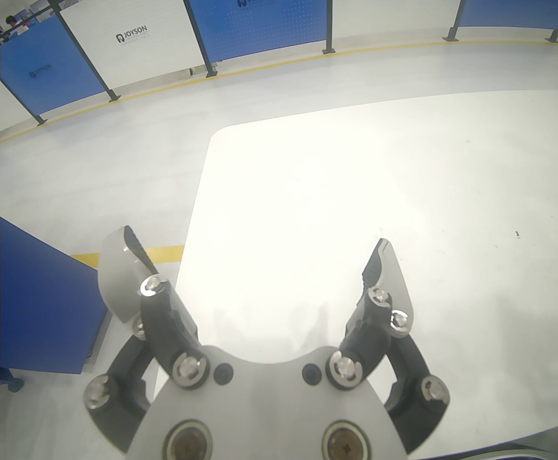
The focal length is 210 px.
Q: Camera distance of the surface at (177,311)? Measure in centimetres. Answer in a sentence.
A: The surface at (177,311) is at a depth of 8 cm.
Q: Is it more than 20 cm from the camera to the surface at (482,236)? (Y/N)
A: Y
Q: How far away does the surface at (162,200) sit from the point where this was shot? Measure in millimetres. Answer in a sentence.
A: In camera coordinates, the surface at (162,200) has a depth of 1442 mm.
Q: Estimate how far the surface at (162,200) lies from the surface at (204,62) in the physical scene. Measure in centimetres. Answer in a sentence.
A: The direct distance between the surface at (204,62) and the surface at (162,200) works out to 233 cm.
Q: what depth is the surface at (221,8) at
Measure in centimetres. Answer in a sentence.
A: The surface at (221,8) lies at roughly 209 cm from the camera.
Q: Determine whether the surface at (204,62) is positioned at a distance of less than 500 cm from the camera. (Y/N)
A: Y
